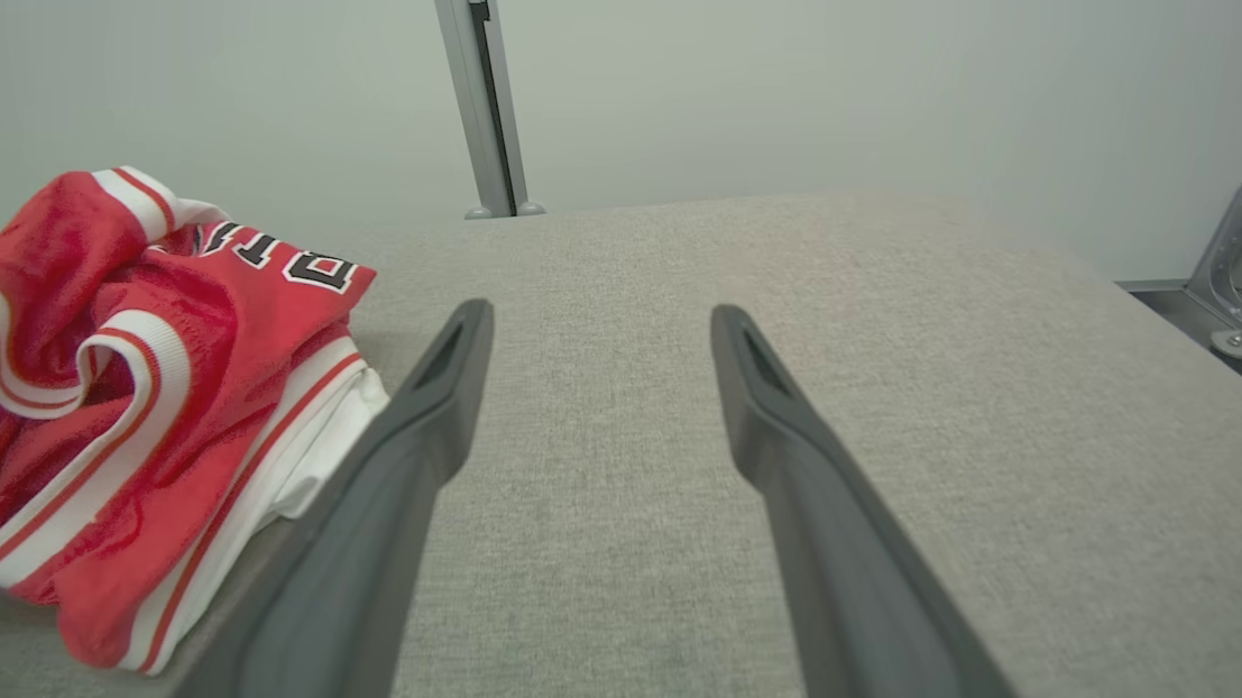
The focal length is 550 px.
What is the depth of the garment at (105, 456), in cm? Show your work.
Physical size ~ 14.6 cm
Edges: (58, 606), (188, 201)
Apparent size = sqrt((188 - 58)**2 + (606 - 201)**2) = 425 px
Depth = focal length * physical size / apparent size = 550 * 14.6 / 425 = 18.9 cm
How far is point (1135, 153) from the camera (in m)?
0.67
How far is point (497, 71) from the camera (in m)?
0.64
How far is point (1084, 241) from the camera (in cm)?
73.7
